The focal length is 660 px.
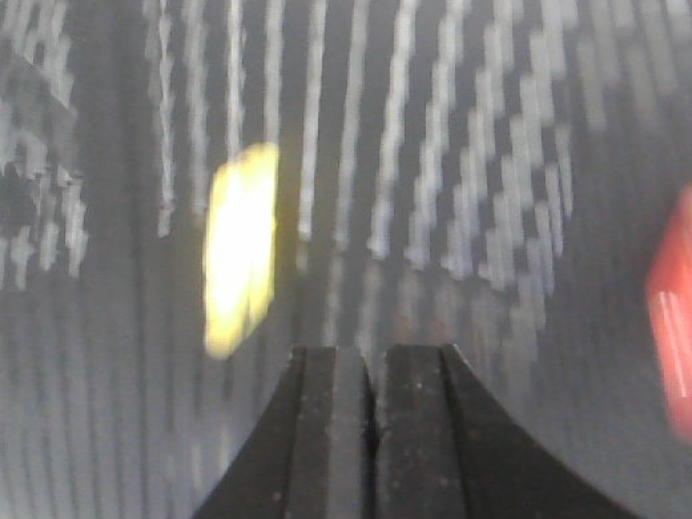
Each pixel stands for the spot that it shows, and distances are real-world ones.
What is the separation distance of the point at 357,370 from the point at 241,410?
24.9cm

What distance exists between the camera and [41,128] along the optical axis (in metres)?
0.31

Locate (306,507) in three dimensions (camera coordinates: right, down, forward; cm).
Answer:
(-0.4, 2.7, 7.5)

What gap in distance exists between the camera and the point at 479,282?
269 millimetres

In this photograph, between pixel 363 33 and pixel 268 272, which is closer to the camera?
pixel 363 33

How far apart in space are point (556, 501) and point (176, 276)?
0.875 feet

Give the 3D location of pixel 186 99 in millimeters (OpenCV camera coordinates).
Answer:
(-66, -67, 277)

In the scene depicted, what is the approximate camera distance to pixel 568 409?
0.922ft

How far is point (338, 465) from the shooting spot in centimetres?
8.2

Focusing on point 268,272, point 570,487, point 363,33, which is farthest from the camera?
point 268,272

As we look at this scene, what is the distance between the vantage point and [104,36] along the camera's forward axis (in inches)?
10.93

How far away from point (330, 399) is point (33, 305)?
1.000 feet

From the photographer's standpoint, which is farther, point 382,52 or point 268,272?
point 268,272

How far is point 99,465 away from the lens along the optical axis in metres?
0.39

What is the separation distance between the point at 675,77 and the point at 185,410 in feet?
0.90

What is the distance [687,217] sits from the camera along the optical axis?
9.21 inches

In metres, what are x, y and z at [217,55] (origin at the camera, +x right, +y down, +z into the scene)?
(-0.051, -0.082, 0.264)

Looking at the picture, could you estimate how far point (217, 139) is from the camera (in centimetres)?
28.0

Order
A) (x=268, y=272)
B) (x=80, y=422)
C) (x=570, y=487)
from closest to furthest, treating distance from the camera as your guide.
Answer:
(x=570, y=487), (x=268, y=272), (x=80, y=422)

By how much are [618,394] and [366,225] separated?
0.12 metres

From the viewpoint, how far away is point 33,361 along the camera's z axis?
0.37 m

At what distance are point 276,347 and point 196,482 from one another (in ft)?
0.35

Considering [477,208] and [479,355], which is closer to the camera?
[477,208]
